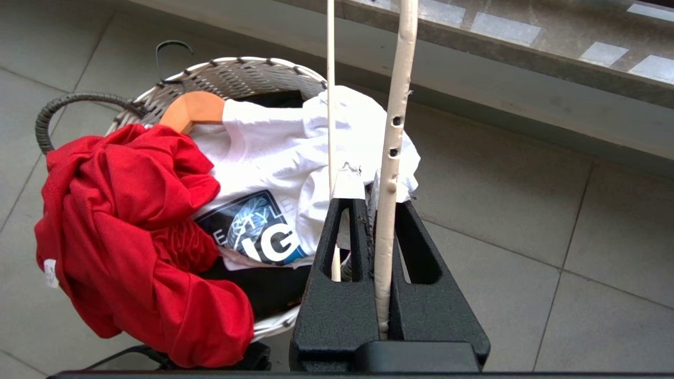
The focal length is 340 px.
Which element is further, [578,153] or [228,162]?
[578,153]

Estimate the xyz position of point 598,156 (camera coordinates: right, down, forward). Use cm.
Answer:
(50.3, -6.9, 66.3)

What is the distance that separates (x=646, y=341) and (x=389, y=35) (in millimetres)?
701

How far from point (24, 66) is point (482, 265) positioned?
122.2cm

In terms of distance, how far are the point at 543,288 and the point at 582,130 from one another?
0.300m

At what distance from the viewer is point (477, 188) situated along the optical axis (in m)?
0.693

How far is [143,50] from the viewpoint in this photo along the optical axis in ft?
2.794

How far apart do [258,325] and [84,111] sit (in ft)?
2.631

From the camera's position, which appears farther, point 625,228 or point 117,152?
point 625,228

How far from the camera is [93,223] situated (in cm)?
32.8

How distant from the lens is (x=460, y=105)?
68.0cm

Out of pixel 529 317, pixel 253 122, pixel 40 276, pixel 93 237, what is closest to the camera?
pixel 93 237

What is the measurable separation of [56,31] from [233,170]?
877 millimetres

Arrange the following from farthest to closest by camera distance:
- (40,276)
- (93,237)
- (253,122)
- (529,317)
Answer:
(40,276)
(529,317)
(253,122)
(93,237)

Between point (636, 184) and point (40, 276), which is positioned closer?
point (636, 184)

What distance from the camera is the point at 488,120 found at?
0.692 meters

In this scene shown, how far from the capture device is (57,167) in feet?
1.161

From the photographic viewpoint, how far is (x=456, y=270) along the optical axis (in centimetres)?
67.3

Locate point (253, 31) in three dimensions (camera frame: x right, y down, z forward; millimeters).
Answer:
(-176, -326, 694)

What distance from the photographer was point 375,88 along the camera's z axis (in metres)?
0.725

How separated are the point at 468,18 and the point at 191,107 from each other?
15.24 inches

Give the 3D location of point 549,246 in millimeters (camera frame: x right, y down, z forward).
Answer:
(405, 106, 658)

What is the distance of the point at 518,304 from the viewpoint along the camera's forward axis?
25.53 inches
